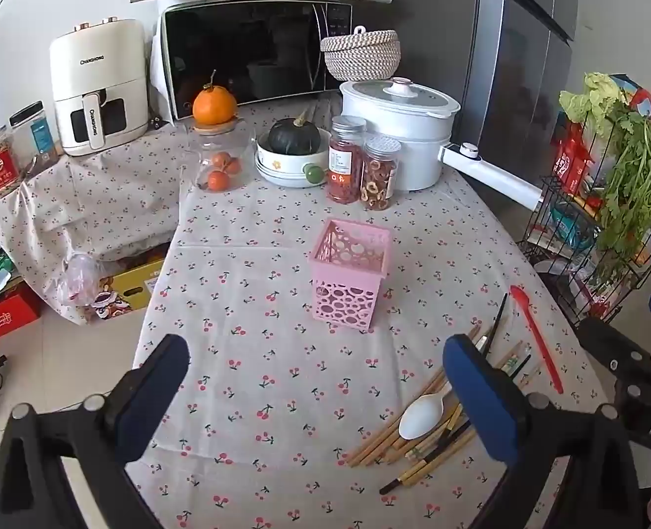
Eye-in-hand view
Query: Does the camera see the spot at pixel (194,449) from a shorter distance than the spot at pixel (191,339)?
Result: Yes
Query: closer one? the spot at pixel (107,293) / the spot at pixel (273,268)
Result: Closer: the spot at pixel (273,268)
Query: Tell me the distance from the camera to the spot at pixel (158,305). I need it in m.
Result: About 0.358 metres from the camera.
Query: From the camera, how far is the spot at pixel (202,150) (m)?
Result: Estimated at 0.487 metres.
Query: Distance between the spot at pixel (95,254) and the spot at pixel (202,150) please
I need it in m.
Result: About 0.356 metres.
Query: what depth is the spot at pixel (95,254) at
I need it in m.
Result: 0.543 metres from the camera.
